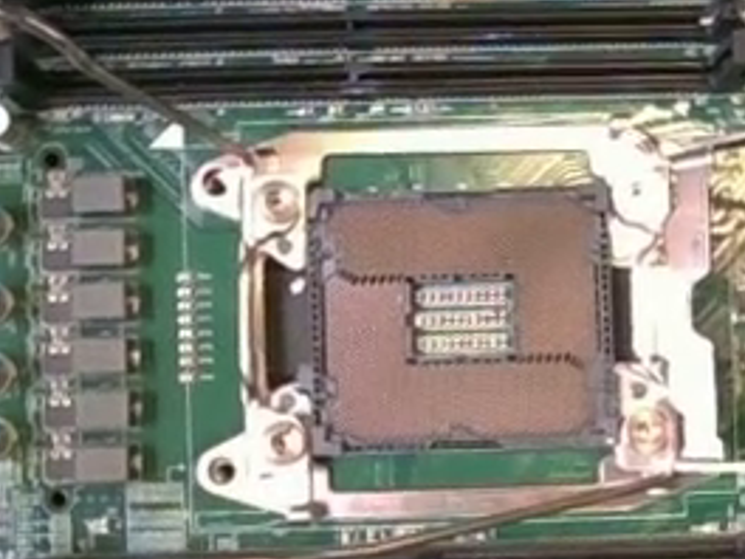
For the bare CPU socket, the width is 5.8 centimeters.
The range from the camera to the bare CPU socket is 22.0 centimeters.
